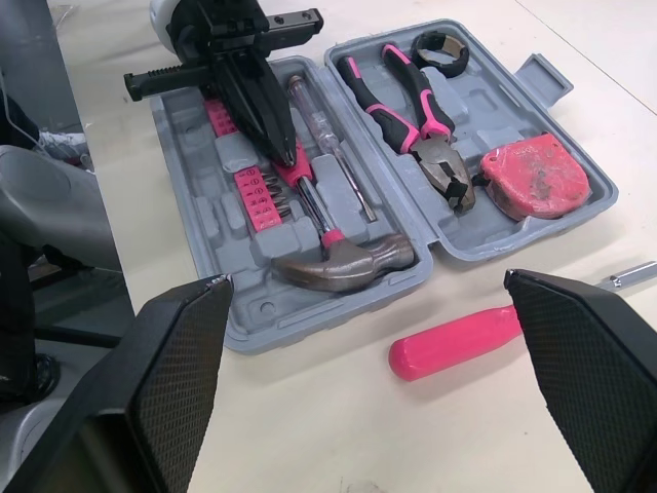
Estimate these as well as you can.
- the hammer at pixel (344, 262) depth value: 21 cm.
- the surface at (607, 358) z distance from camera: 6 cm.
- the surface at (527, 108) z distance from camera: 28 cm.
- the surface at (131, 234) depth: 25 cm.
